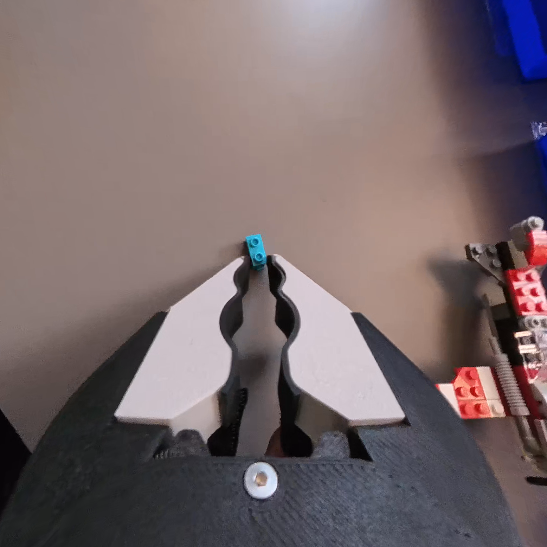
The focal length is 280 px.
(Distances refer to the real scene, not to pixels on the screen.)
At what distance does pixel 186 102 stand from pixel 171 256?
90 millimetres

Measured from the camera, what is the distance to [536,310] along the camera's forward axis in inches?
5.85

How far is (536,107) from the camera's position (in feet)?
0.675

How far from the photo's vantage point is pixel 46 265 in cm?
13.7

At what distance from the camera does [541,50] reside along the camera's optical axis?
184mm

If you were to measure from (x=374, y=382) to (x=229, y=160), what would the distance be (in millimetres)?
139

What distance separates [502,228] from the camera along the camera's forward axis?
7.39 inches

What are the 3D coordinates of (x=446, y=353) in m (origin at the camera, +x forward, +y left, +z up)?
(0.169, -0.101, -0.047)

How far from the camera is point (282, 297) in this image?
104 millimetres

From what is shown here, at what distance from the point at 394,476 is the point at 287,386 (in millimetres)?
29

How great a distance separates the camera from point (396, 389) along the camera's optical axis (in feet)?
0.237

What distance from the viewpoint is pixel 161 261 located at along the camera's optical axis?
0.486 ft

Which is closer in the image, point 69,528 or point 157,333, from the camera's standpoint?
point 69,528

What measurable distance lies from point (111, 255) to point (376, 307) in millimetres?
148

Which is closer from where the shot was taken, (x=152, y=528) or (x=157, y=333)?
(x=152, y=528)

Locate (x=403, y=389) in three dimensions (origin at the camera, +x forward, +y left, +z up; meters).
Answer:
(0.072, -0.033, -0.030)

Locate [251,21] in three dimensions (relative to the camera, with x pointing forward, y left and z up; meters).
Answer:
(0.178, 0.014, 0.152)

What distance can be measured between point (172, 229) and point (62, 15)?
0.439ft

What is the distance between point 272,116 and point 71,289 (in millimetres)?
146

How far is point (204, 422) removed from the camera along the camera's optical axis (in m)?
0.067
